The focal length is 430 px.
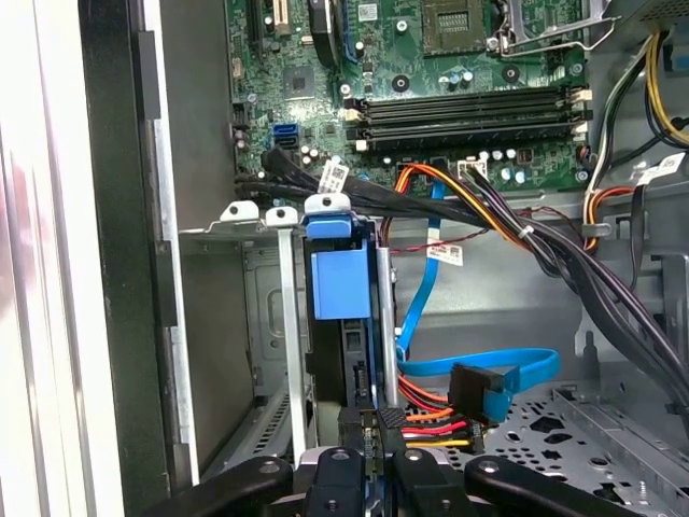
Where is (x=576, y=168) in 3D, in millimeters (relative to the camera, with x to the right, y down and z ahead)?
(160, -65, 290)

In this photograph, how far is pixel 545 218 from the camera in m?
0.298

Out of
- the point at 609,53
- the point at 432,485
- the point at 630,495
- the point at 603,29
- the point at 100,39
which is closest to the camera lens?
the point at 432,485

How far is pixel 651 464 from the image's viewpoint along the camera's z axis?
0.200m

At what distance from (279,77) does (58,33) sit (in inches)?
7.35

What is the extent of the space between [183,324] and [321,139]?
184 mm

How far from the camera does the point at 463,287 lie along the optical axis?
31.6cm

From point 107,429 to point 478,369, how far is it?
0.334 meters

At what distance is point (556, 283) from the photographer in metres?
0.310

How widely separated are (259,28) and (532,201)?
8.92 inches

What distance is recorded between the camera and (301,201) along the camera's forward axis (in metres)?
0.250

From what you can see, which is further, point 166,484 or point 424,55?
point 424,55

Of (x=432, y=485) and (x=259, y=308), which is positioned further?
(x=259, y=308)

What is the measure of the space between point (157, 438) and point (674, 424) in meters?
0.256

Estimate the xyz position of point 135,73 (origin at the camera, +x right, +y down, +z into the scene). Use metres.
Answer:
(-0.073, -0.067, 0.150)

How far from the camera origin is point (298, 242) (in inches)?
6.76

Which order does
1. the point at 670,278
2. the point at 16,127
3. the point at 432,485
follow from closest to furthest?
the point at 432,485, the point at 670,278, the point at 16,127

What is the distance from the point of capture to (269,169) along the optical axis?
263mm

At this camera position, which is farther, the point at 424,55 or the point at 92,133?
the point at 424,55

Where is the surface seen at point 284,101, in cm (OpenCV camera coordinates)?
(-4.0, -11.4, 30.1)

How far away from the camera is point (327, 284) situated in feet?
0.536

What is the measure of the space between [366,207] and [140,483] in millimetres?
166

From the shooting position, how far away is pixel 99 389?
0.342 m
